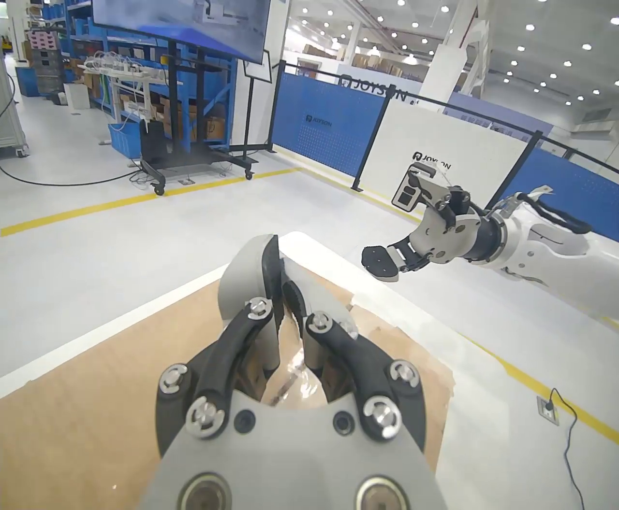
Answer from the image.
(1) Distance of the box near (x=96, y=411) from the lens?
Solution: 13.1 centimetres
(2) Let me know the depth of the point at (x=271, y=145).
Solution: 353.4 centimetres
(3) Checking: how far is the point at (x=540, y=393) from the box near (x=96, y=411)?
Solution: 183.2 centimetres
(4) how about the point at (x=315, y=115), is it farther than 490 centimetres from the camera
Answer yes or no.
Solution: no
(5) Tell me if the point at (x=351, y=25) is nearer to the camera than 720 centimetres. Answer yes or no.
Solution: yes
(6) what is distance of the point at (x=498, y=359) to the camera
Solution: 127.6 centimetres
